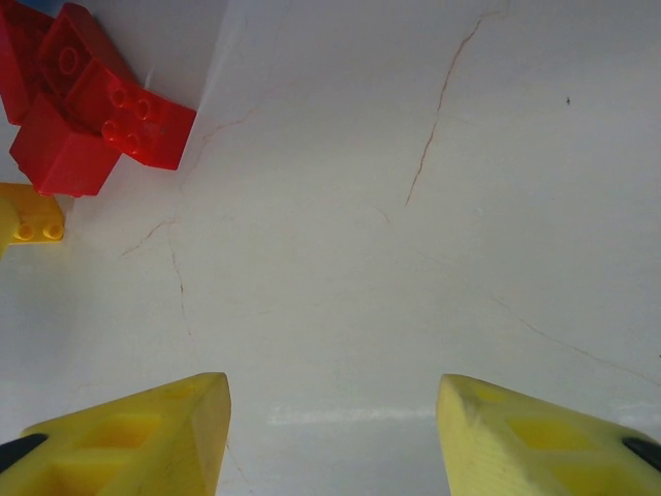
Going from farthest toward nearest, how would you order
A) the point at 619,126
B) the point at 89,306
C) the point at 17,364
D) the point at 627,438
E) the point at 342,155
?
1. the point at 17,364
2. the point at 89,306
3. the point at 342,155
4. the point at 619,126
5. the point at 627,438

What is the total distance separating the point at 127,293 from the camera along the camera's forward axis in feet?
0.731

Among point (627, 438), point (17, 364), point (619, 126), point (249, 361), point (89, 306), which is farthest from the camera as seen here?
point (17, 364)

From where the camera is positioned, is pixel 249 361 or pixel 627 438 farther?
pixel 249 361

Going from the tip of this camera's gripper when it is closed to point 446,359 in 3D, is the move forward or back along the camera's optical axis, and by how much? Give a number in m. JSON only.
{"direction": "forward", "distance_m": 0.064}

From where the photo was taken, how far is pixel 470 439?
0.244ft

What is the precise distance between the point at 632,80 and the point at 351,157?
9.8 cm

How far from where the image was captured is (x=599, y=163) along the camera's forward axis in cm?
13.4

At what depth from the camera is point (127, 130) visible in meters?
0.186

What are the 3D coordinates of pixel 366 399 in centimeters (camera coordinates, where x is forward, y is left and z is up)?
(17.2, -1.6, -6.4)

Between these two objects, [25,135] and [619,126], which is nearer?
[619,126]

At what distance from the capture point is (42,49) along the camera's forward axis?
0.670ft

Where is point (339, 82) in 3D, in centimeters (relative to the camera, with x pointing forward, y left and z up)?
(16.8, -0.4, 6.9)

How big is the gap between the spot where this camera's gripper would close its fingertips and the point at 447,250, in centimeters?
8.2

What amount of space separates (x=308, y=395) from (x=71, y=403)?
0.165 meters

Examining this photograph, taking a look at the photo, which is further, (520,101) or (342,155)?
(342,155)

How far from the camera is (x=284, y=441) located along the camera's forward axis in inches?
7.44

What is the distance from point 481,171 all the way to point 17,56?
232 mm

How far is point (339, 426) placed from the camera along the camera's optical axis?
0.582 feet

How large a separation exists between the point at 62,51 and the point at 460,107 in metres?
0.195

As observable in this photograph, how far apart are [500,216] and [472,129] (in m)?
0.034

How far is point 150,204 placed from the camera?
0.212 metres

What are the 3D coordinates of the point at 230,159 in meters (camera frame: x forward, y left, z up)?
(0.191, 0.046, 0.042)

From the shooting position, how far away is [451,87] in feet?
0.496

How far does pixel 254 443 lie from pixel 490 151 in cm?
16.8

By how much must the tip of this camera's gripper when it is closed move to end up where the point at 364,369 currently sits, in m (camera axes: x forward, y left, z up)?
(0.078, -0.014, -0.018)

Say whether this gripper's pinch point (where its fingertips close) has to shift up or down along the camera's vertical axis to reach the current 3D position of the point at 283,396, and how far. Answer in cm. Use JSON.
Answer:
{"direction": "down", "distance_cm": 3.5}
